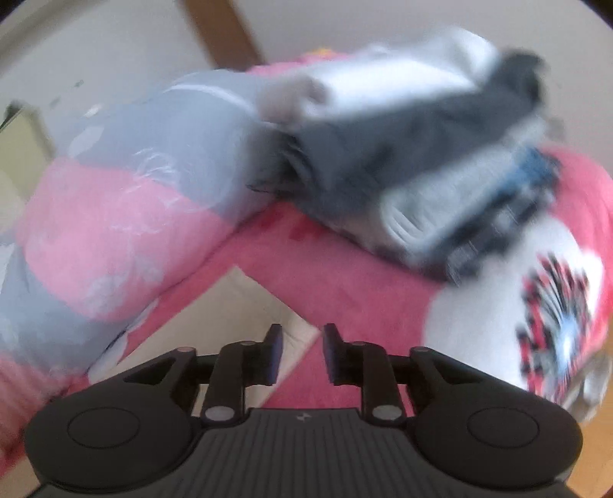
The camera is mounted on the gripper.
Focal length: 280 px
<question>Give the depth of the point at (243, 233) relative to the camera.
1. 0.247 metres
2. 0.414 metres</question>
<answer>2</answer>
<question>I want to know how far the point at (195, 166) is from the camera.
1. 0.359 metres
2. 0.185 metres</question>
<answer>1</answer>
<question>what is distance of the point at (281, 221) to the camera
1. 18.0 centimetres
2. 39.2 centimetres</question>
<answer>2</answer>
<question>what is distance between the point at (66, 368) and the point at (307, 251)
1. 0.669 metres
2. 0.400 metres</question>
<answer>2</answer>
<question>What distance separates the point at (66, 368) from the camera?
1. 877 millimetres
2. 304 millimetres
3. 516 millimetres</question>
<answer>2</answer>
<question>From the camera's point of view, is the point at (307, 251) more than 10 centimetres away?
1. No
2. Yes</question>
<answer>2</answer>
